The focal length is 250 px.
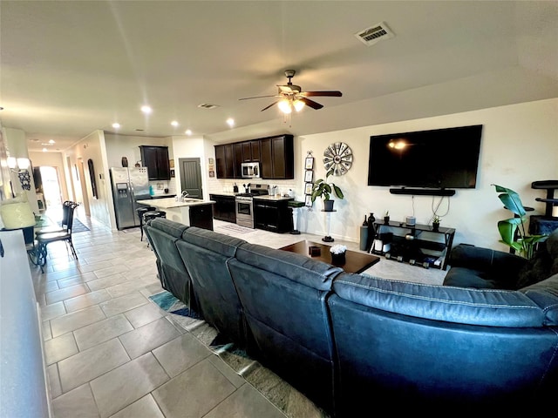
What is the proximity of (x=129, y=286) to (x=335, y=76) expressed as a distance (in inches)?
149

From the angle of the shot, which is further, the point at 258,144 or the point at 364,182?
the point at 258,144

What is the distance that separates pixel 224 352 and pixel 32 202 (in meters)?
7.21

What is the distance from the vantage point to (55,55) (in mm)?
2299

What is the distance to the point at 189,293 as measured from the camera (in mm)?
2494

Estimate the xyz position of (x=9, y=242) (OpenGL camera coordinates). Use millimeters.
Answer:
(-1891, -235, -1739)

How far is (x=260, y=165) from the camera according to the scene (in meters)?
6.59

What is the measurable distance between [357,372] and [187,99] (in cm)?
403

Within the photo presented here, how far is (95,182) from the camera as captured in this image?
7.39m

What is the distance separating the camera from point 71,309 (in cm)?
276

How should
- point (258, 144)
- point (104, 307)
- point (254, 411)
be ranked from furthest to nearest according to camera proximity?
1. point (258, 144)
2. point (104, 307)
3. point (254, 411)

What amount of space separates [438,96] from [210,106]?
3552 mm

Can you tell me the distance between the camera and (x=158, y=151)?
24.8 ft

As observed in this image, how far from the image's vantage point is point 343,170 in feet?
17.2

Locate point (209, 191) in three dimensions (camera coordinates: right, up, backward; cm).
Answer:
(-221, 57, -791)

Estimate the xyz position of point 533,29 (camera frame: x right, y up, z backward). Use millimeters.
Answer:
(2110, 1494, -2061)

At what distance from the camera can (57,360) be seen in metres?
2.01

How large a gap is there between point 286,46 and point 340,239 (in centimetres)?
407

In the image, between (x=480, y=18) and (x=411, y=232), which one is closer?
(x=480, y=18)

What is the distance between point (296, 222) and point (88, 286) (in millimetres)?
4270

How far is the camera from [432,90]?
3.47 meters

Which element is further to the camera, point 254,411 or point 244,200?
point 244,200

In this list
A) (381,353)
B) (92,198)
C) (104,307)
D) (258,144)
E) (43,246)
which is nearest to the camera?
(381,353)
